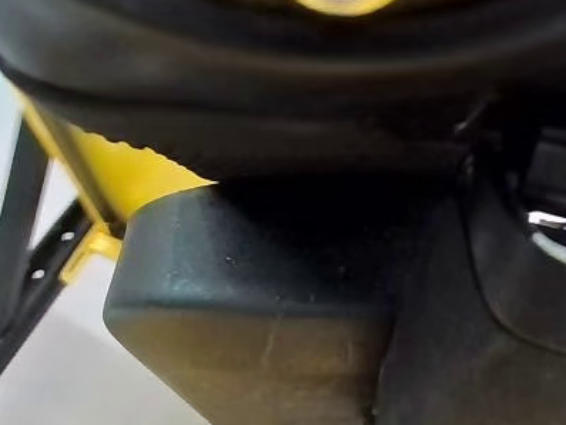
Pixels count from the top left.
Please tell me the depth of the point at (465, 207) as seen from the camera.
~6.3 cm
Tell me the distance from the camera to the point at (146, 146).
~7.2 cm
Where along the depth axis is the point at (291, 317), counting from the camera?
~7.2 cm
